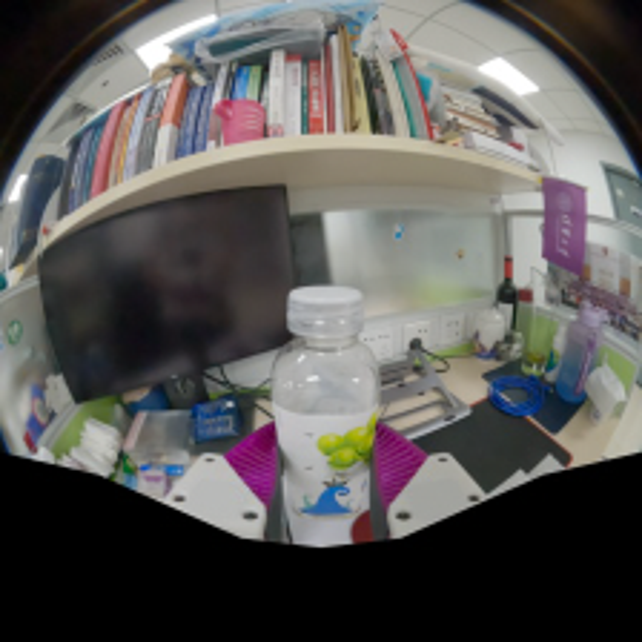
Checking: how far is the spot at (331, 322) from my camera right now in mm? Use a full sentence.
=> The spot at (331, 322) is at a depth of 99 mm.
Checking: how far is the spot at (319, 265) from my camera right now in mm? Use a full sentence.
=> The spot at (319, 265) is at a depth of 656 mm.
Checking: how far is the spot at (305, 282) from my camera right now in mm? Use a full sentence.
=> The spot at (305, 282) is at a depth of 662 mm.
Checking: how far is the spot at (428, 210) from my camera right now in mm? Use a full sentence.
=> The spot at (428, 210) is at a depth of 654 mm.
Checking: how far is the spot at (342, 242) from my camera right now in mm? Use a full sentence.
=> The spot at (342, 242) is at a depth of 647 mm.
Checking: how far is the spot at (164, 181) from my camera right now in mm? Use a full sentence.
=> The spot at (164, 181) is at a depth of 295 mm.
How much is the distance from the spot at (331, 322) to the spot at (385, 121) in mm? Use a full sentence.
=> Measured in 3D, the distance from the spot at (331, 322) to the spot at (385, 121) is 477 mm.
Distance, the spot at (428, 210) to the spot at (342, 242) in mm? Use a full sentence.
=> Going straight from the spot at (428, 210) to the spot at (342, 242) covers 291 mm.
